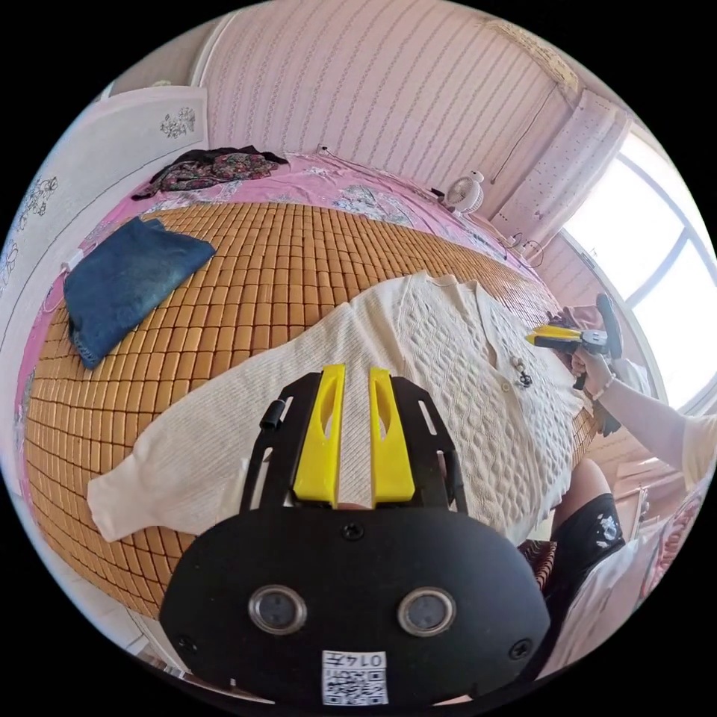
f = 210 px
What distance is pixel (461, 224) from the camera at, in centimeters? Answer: About 91.3 centimeters
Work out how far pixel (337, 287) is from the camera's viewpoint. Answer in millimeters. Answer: About 352 millimeters
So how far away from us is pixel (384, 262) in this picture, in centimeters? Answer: About 44.3 centimeters
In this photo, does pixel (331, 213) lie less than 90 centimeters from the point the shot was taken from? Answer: Yes
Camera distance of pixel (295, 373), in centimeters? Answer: About 24.0 centimeters
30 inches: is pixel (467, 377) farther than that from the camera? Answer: No
